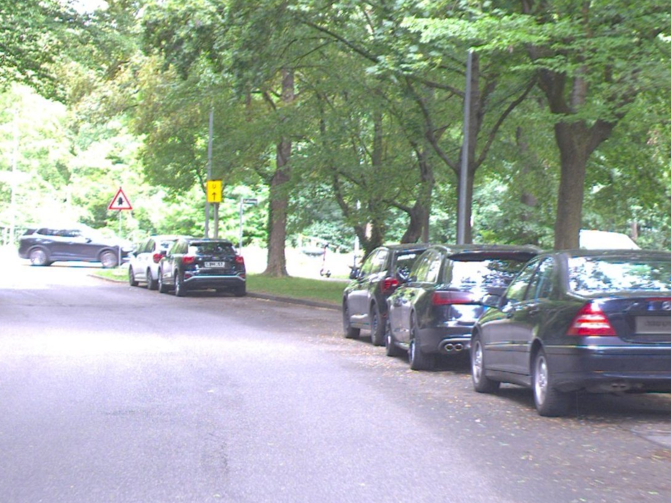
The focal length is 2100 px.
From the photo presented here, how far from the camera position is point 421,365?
25236 millimetres

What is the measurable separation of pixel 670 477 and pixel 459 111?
36.6 metres

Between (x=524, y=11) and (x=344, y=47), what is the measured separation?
62.5 feet

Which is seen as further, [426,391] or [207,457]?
[426,391]

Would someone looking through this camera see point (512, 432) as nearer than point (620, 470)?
No

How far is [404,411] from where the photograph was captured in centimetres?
1862

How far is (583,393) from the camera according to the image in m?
17.2

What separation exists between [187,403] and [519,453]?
5.29 metres

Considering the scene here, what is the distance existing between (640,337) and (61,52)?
39199 mm

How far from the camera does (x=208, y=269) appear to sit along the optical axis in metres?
54.2

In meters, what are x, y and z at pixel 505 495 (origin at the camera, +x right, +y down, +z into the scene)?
(1.01, 1.44, 12.44)

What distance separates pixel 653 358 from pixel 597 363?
48cm

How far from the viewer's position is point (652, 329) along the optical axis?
16.7m

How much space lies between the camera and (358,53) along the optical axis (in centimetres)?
4767

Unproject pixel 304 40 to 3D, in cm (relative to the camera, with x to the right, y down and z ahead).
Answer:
(-72, -482, 4831)

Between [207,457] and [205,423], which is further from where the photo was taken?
[205,423]

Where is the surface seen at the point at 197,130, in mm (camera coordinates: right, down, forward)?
(-3956, -3459, 60597)

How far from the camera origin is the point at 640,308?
16855 millimetres

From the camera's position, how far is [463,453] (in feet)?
49.3

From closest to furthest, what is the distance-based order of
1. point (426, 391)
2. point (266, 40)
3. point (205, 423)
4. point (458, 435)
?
1. point (458, 435)
2. point (205, 423)
3. point (426, 391)
4. point (266, 40)

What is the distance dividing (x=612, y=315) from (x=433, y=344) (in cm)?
671

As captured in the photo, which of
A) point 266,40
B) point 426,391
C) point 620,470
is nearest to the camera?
point 620,470

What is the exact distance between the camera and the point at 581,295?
17.4 meters
